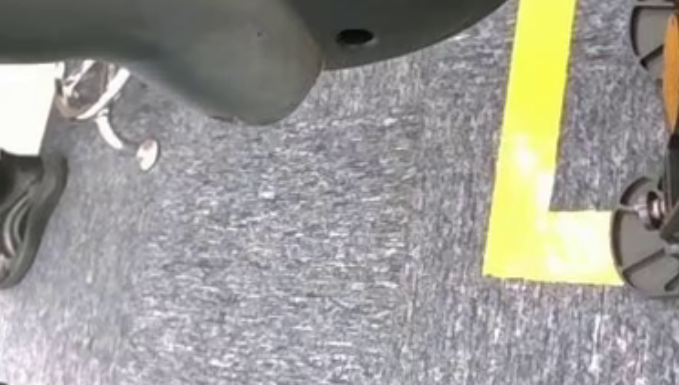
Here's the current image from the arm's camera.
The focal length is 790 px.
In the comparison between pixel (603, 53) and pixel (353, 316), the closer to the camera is pixel (603, 53).
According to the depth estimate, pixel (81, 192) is 1424 millimeters from the camera.
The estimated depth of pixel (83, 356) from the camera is 1252 millimeters.
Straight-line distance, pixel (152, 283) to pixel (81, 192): 347 millimeters.
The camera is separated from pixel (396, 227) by 863 millimeters.
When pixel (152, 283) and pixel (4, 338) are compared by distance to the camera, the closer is pixel (152, 283).
